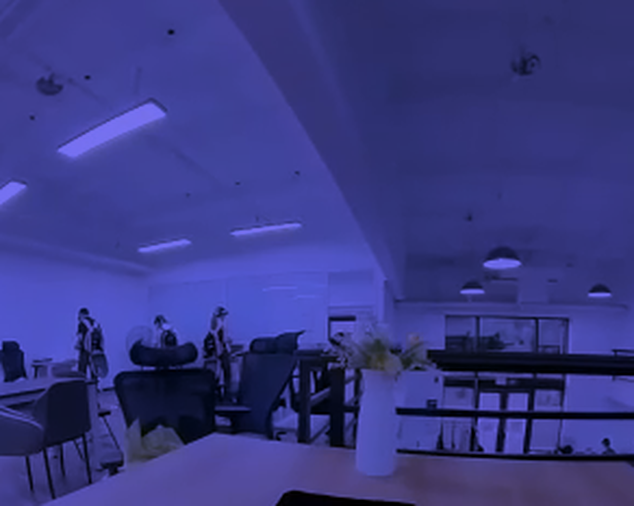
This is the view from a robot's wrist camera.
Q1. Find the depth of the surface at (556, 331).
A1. 5.45 metres

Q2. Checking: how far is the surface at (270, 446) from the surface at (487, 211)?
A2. 5.23 metres

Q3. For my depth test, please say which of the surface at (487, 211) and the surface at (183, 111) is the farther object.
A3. The surface at (487, 211)

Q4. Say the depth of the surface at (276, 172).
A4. 4.86 metres

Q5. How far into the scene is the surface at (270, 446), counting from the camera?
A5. 0.78 metres

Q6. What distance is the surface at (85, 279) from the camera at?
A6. 5.45 metres

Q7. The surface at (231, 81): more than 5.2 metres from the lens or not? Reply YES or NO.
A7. NO

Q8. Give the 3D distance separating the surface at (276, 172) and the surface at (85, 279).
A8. 3.95 metres

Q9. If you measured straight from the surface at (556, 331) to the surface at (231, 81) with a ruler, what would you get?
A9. 6.66 metres

